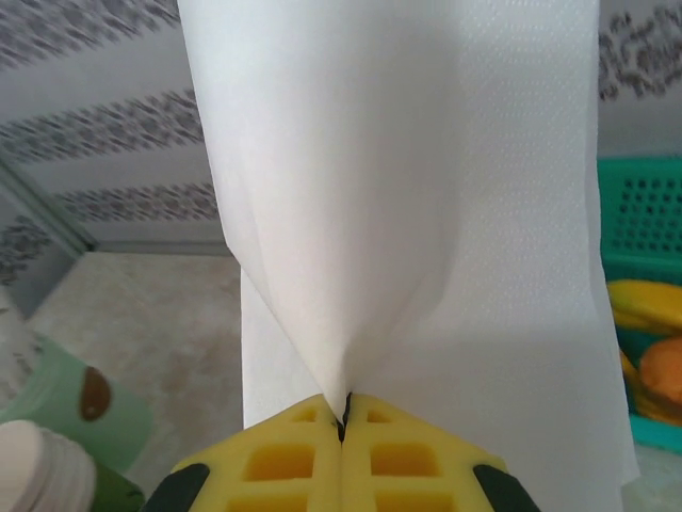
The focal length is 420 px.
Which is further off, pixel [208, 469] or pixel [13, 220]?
It's pixel [13, 220].

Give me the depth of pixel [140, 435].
The depth is 46.0 cm.

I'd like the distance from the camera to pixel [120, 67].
It's 47.8 cm away.

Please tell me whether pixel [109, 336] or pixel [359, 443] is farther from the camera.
Pixel [109, 336] is the more distant one.

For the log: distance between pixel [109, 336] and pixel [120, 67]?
Around 36.0 cm.

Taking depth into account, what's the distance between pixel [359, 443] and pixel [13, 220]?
I get 85.4 cm.

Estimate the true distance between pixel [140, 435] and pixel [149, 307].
20.6 cm or so.

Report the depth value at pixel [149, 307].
Estimated at 61.3 cm.

